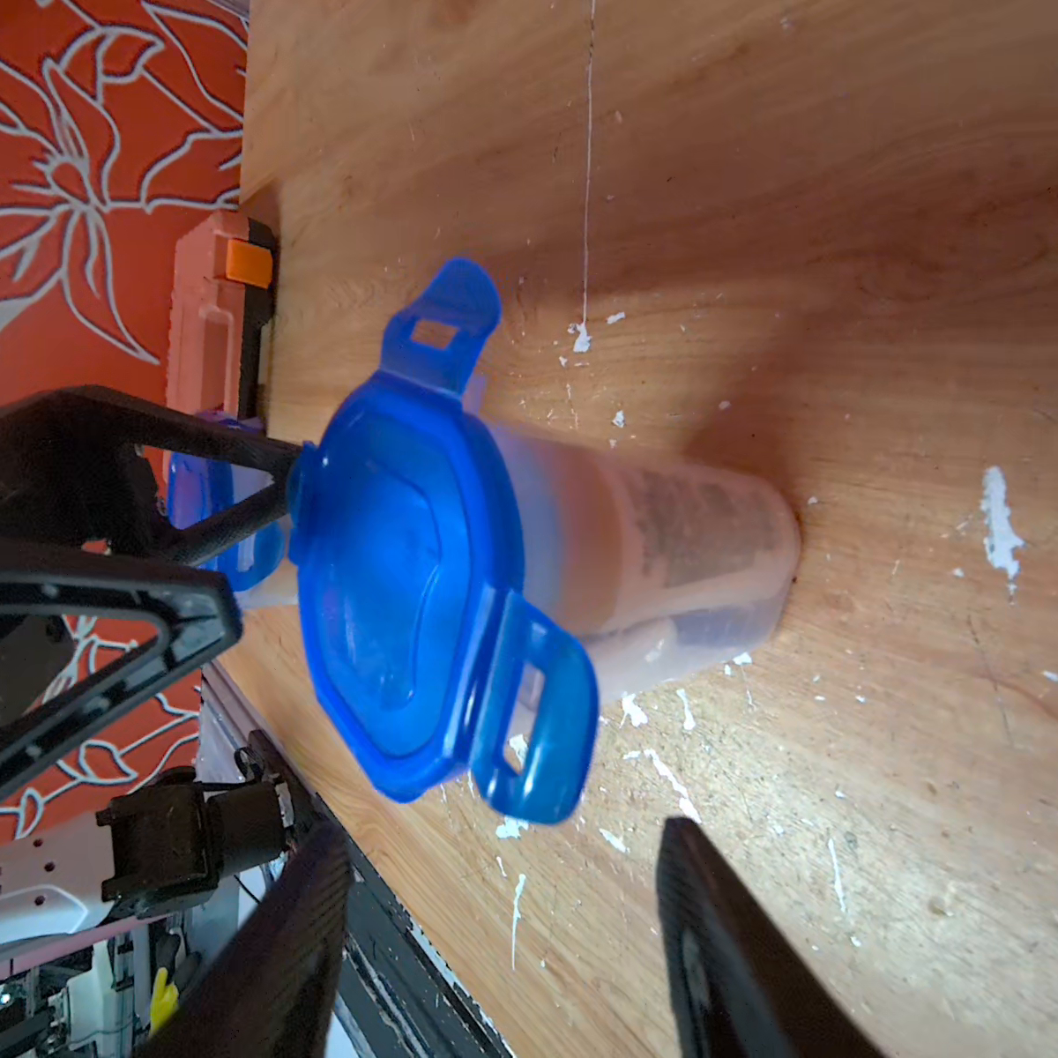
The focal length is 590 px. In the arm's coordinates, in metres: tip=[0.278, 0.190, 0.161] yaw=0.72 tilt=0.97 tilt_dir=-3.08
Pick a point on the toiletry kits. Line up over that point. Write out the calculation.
Toiletry kits: at (696, 540)
Where the gripper would land: (569, 829)
Error right in the image ≈ -0.016 m (as if seen from straight overhead; perspective puts the point's pixel right of the landing spot)
Error up in the image ≈ 0.049 m
Image right, in the arm's axes = (cos(yaw), sin(yaw)) = (cos(0.72), sin(0.72)) = (0.752, 0.659)
Image up, in the arm's axes = (-sin(yaw), cos(yaw)) = (-0.659, 0.752)
Move = error right · image right + error up · image up = -0.016 · (0.752, 0.659) + 0.049 · (-0.659, 0.752) = (-0.044, 0.026) m
New position = tip + move = (0.278, 0.190) + (-0.044, 0.026) = (0.234, 0.216) m
Length of the move = √((-0.044)² + 0.026²) = 0.051 m
Lined up before the move (within 0.02 m)? 0.051 ≥ 0.02, so no
